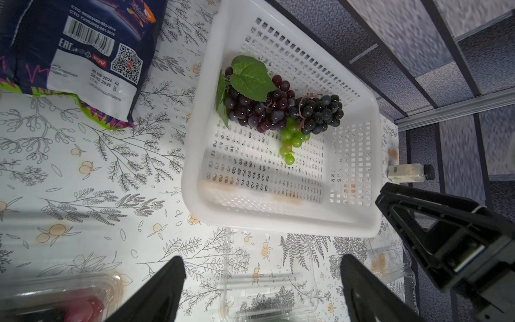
Operator: Estimate the camera's range to the green leaf located at (x=251, y=81). [millimetres]
Robot: The depth of the green leaf located at (x=251, y=81) is 263 mm.
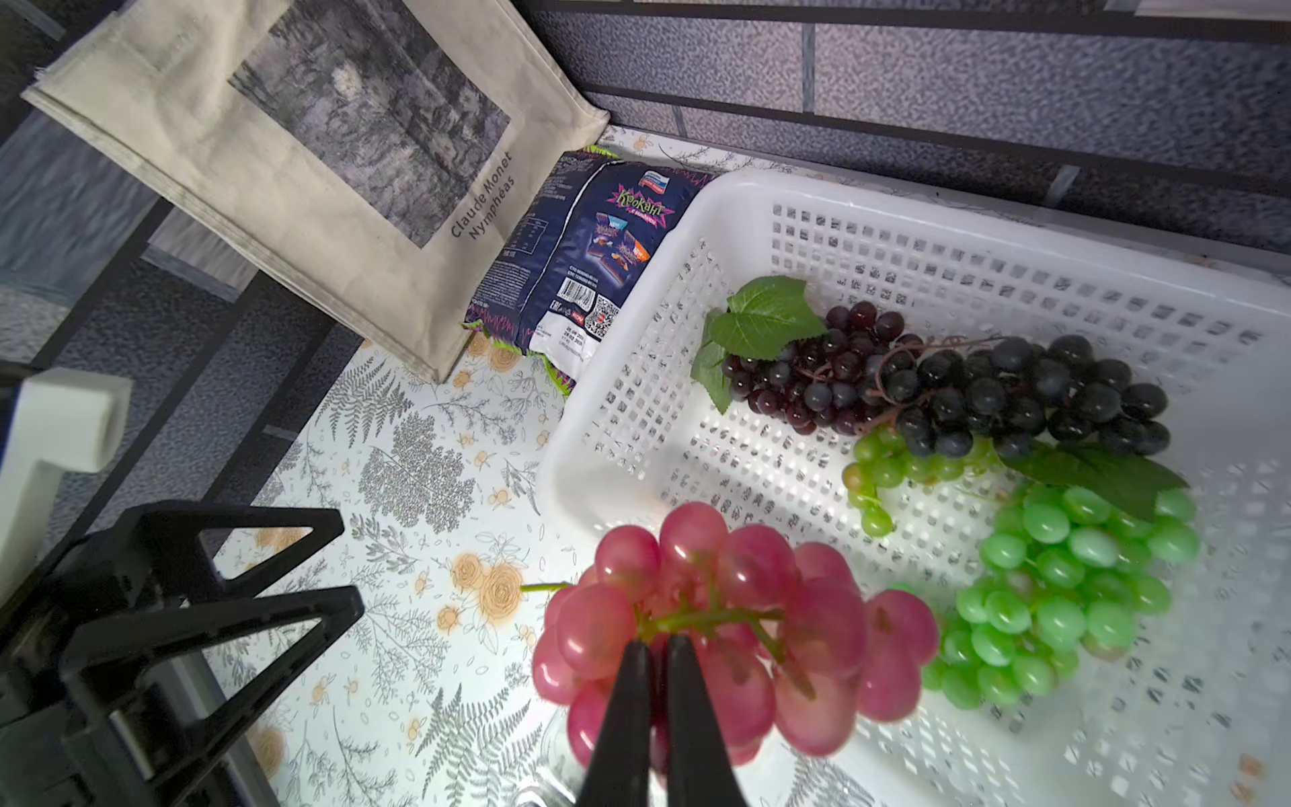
Operator: Estimate the camera's range to the white basket. [millimetres]
Robot: The depth of the white basket is 199 mm.
